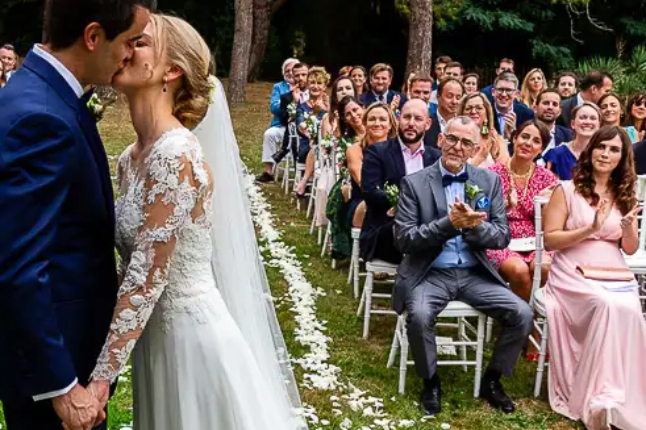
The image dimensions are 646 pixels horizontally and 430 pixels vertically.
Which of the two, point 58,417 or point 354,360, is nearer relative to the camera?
point 58,417

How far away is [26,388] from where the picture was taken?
2638 mm

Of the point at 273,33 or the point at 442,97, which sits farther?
the point at 273,33

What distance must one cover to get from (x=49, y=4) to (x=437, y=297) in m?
3.96

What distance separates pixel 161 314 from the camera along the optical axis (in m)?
2.91

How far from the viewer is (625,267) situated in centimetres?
638

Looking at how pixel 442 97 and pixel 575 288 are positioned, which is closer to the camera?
pixel 575 288

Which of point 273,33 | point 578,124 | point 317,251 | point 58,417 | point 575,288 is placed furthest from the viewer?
point 273,33

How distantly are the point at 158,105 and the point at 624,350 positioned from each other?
161 inches

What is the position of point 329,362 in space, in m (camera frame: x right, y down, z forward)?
(0.04, 1.04, 6.78)

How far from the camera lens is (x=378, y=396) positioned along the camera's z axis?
623 cm

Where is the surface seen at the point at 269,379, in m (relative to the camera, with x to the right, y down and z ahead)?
(-0.18, 0.54, 3.13)

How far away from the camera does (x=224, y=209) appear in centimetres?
320

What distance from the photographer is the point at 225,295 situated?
3.18 metres

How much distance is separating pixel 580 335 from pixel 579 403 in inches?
17.4

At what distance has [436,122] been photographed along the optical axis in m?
10.1

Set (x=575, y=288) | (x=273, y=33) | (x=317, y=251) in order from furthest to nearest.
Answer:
(x=273, y=33)
(x=317, y=251)
(x=575, y=288)

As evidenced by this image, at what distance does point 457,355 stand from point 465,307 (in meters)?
0.72

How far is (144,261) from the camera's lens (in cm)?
275

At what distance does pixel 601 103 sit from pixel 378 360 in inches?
159

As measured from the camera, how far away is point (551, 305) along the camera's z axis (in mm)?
6365

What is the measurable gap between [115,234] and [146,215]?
19cm

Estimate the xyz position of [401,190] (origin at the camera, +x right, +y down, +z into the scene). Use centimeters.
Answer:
(49, -15, 638)
